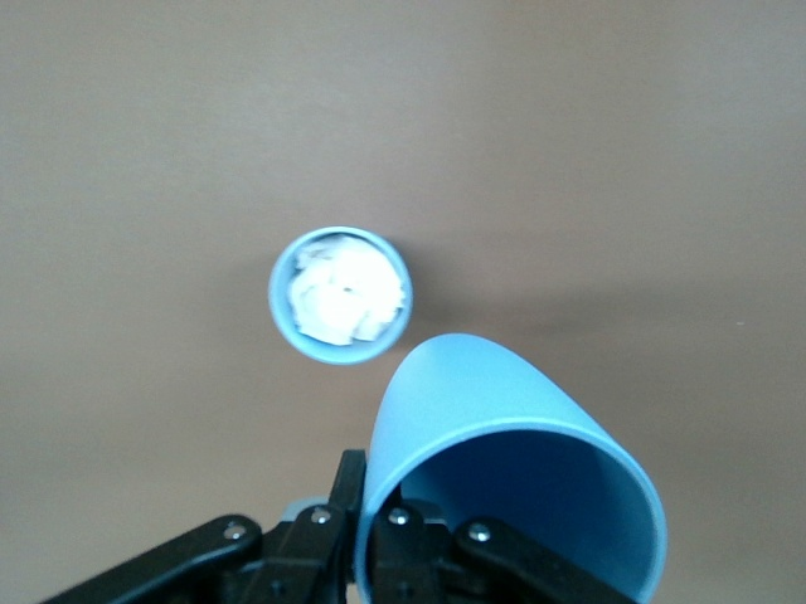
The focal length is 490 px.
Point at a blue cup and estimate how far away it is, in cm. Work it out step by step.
Location: (359, 351)
Edge pixels: (268, 295), (412, 295)
Span in the image = 412 - 268 = 144 px
Physical span ≈ 8.9 cm
Distance = focal length · physical span / span in the image = 490 · 8.9 / 144 = 30.3 cm
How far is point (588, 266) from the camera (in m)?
0.37
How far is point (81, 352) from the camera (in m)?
0.40
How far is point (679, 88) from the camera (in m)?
0.34
